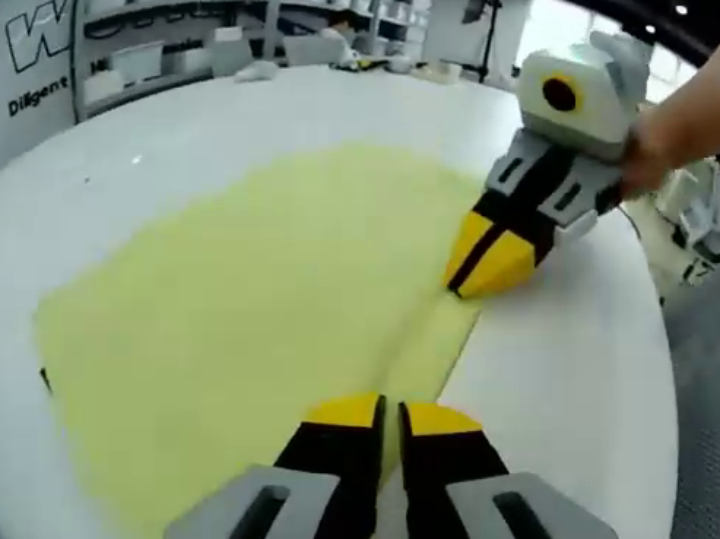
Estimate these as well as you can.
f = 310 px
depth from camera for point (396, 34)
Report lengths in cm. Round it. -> 334 cm.
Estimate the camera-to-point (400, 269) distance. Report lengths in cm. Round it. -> 19 cm.
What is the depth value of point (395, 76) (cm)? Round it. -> 103 cm.
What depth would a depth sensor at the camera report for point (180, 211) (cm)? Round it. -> 21 cm.
